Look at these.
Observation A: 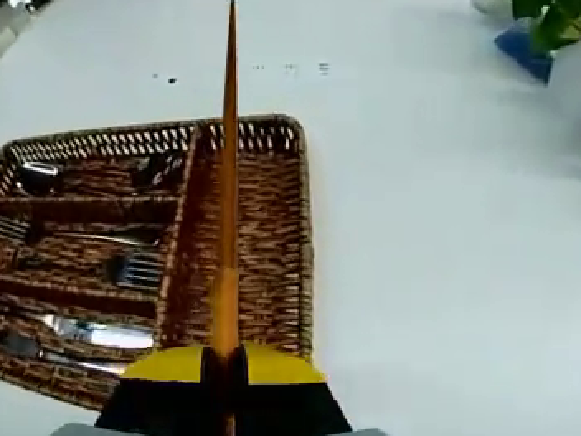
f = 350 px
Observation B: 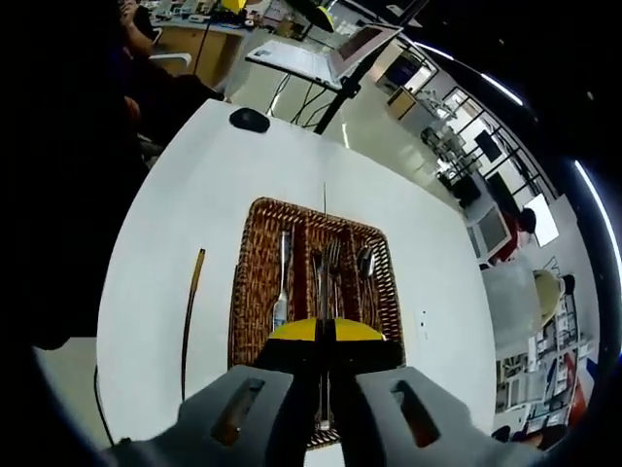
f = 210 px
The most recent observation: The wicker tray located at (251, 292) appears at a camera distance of 26cm.
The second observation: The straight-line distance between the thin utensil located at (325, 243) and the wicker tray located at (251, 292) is 16cm.
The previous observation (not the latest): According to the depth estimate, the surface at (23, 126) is 39cm from the camera.
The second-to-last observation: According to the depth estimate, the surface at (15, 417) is 20cm from the camera.
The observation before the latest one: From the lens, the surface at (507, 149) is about 35cm away.
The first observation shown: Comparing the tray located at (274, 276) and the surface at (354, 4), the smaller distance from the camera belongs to the tray located at (274, 276).
